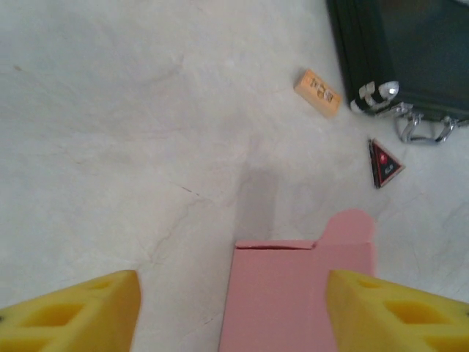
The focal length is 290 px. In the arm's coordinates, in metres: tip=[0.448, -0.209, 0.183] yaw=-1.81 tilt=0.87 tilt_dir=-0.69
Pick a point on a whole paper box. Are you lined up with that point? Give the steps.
Whole paper box: at (300, 294)
Spot straight below the gripper: (139, 274)
Offset right in the picture: about 0.079 m
Offset up in the picture: about -0.011 m
Picture right, in the arm's axes = (cos(yaw), sin(yaw)) = (cos(-1.81), sin(-1.81)) = (-0.237, -0.972)
Picture up, in the arm's axes = (-sin(yaw), cos(yaw)) = (0.972, -0.237)
Move = offset right * picture right + offset up * picture up = 0.079 * (-0.237, -0.972) + (-0.011) * (0.972, -0.237) = (-0.029, -0.074) m
Target = tip + move = (0.448, -0.209) + (-0.029, -0.074) = (0.419, -0.283) m
Distance to move = sqrt((-0.029)^2 + (-0.074)^2) = 0.079 m
Lined up (within 0.02 m)? 0.079 >= 0.02, so no
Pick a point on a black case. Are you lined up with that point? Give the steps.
Black case: at (411, 51)
Spot straight below the gripper: (139, 274)
Offset right in the picture: about 0.298 m
Offset up in the picture: about 0.267 m
Picture right, in the arm's axes = (cos(yaw), sin(yaw)) = (cos(-1.81), sin(-1.81)) = (-0.237, -0.972)
Picture up, in the arm's axes = (-sin(yaw), cos(yaw)) = (0.972, -0.237)
Move = offset right * picture right + offset up * picture up = 0.298 * (-0.237, -0.972) + 0.267 * (0.972, -0.237) = (0.189, -0.353) m
Target = tip + move = (0.448, -0.209) + (0.189, -0.353) = (0.637, -0.562) m
Distance to move = sqrt(0.189^2 + (-0.353)^2) = 0.400 m
Lined up (within 0.02 m)? 0.400 >= 0.02, so no
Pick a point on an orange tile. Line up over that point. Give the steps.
Orange tile: at (316, 92)
Spot straight below the gripper: (139, 274)
Offset right in the picture: about 0.185 m
Offset up in the picture: about 0.208 m
Picture right, in the arm's axes = (cos(yaw), sin(yaw)) = (cos(-1.81), sin(-1.81)) = (-0.237, -0.972)
Picture up, in the arm's axes = (-sin(yaw), cos(yaw)) = (0.972, -0.237)
Move = offset right * picture right + offset up * picture up = 0.185 * (-0.237, -0.972) + 0.208 * (0.972, -0.237) = (0.158, -0.229) m
Target = tip + move = (0.448, -0.209) + (0.158, -0.229) = (0.606, -0.438) m
Distance to move = sqrt(0.158^2 + (-0.229)^2) = 0.278 m
Lined up before moving (within 0.02 m)? 0.278 >= 0.02, so no
